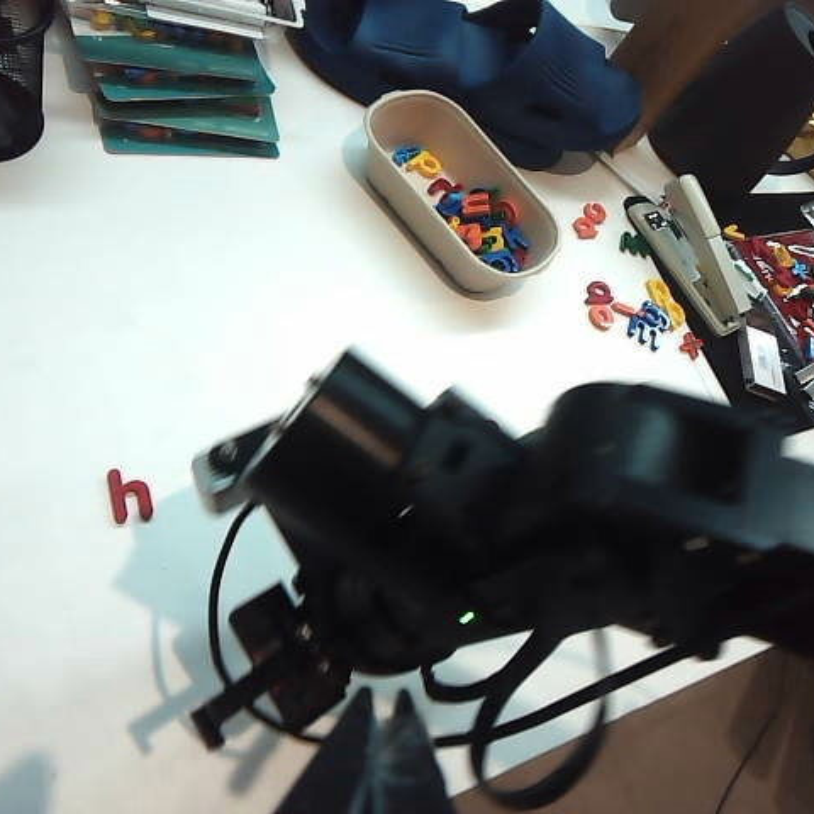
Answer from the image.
Q1. Can you tell me the distance from the gripper's fingers to the red letter at 134,487 in centimetres?
A1. around 39.4 cm

